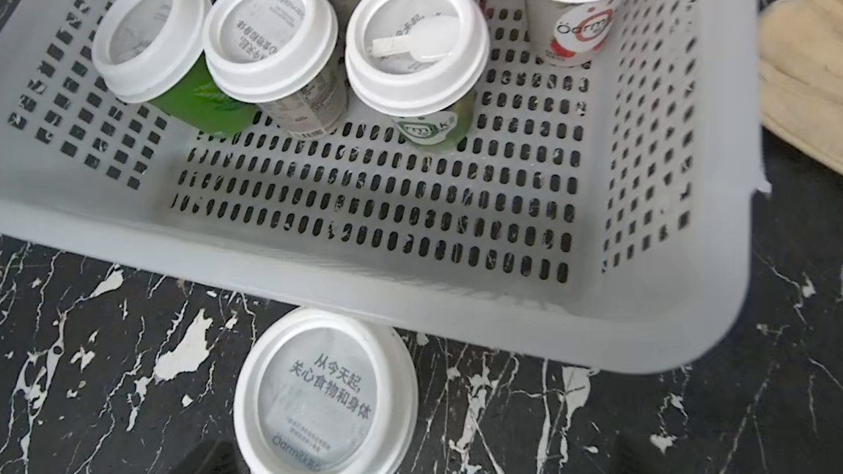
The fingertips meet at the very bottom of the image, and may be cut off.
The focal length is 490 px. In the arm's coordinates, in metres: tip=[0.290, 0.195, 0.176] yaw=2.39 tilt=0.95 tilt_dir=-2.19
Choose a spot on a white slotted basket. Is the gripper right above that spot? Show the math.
White slotted basket: pixel (561, 241)
Spot straight below the gripper: (489, 456)
Offset right in the picture ≈ 0.045 m
Offset up in the picture ≈ 0.098 m
Picture right, in the arm's axes = (cos(yaw), sin(yaw)) = (cos(2.39), sin(2.39)) = (-0.731, 0.683)
Picture up, in the arm's axes = (-sin(yaw), cos(yaw)) = (-0.683, -0.731)
Move = offset right × picture right + offset up × picture up = 0.045 × (-0.731, 0.683) + 0.098 × (-0.683, -0.731) = (-0.100, -0.041) m
Goal = tip + move = (0.290, 0.195) + (-0.100, -0.041) = (0.190, 0.154) m
Distance to move = √((-0.100)² + (-0.041)²) = 0.108 m
Lined up (within 0.02 m)? 0.108 ≥ 0.02, so no
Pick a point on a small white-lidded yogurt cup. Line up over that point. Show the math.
Small white-lidded yogurt cup: pixel (326, 384)
Spot straight below the gripper: (489, 456)
Offset right in the picture ≈ -0.058 m
Offset up in the picture ≈ 0.024 m
Picture right, in the arm's axes = (cos(yaw), sin(yaw)) = (cos(2.39), sin(2.39)) = (-0.731, 0.683)
Picture up, in the arm's axes = (-sin(yaw), cos(yaw)) = (-0.683, -0.731)
Move = offset right × picture right + offset up × picture up = -0.058 × (-0.731, 0.683) + 0.024 × (-0.683, -0.731) = (0.026, -0.057) m
Goal = tip + move = (0.290, 0.195) + (0.026, -0.057) = (0.316, 0.138) m
Distance to move = √(0.026² + (-0.057)²) = 0.063 m
Lined up to begin with (within 0.02 m)? 0.063 ≥ 0.02, so no
